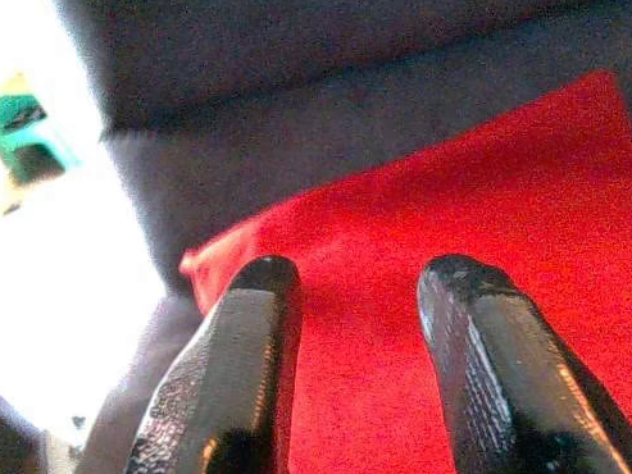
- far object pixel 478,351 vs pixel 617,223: pixel 617,223
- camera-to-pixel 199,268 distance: 47.6 centimeters
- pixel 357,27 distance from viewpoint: 44.5 centimeters
